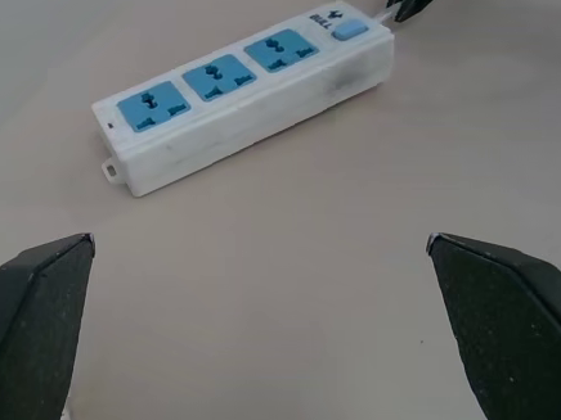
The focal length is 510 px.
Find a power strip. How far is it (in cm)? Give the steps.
Location: (202, 112)
Opposite edges: (111, 152), (390, 31)
Size in pixels = sqrt((390 - 111)^2 + (152 - 31)^2) = 304 px
Real size ≈ 17.2 cm
Distance from the camera = focal length * real size / size in pixels = 510 * 17.2 / 304 = 28.9 cm
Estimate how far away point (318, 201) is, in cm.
25.7
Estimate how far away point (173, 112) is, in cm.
27.4
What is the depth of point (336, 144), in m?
0.284
